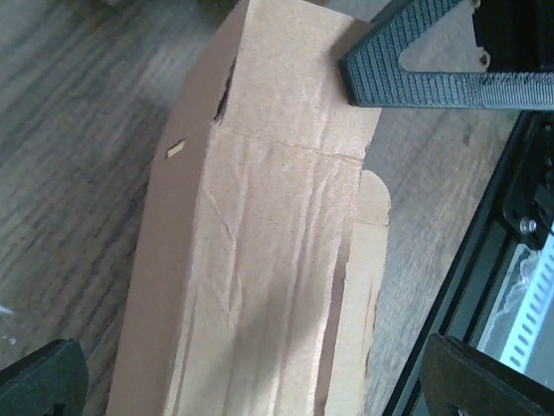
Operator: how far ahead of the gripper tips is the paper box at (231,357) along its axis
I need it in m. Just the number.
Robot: 0.014
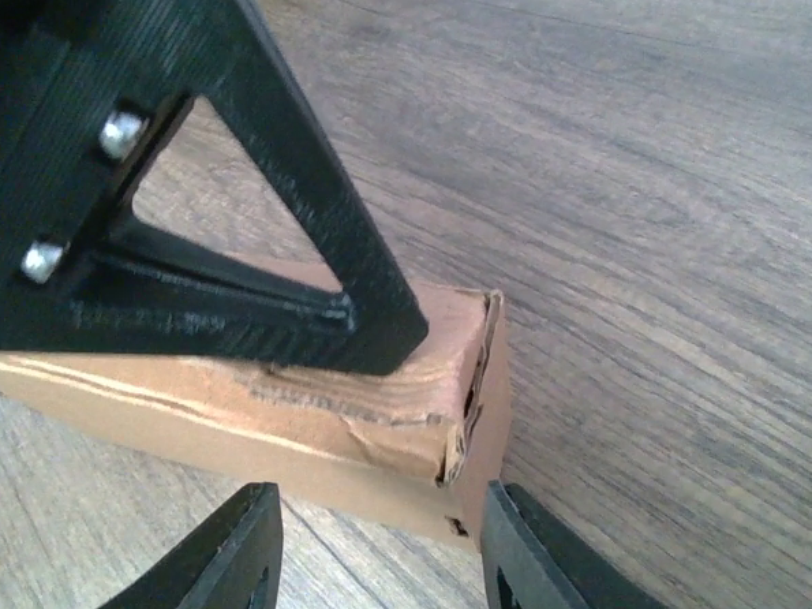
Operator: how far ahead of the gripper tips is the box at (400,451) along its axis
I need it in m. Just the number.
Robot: 0.011
